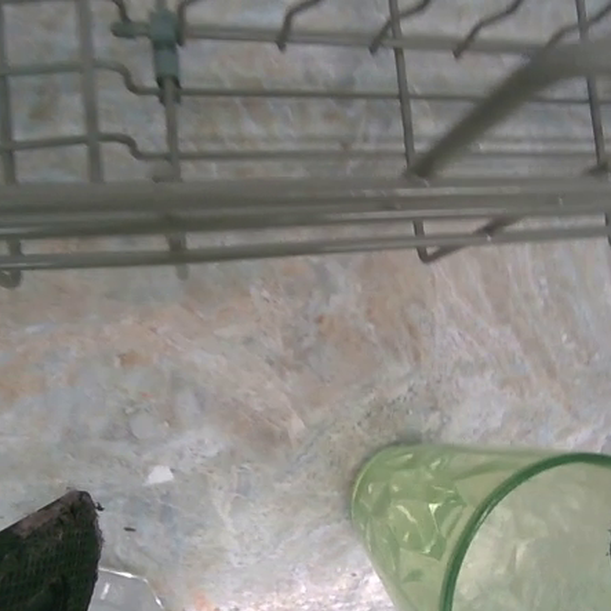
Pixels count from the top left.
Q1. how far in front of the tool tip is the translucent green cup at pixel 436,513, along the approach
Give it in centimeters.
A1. 4.8 cm

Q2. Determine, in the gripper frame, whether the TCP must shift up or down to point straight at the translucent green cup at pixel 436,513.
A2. down

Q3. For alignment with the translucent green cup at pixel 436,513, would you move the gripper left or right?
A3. right

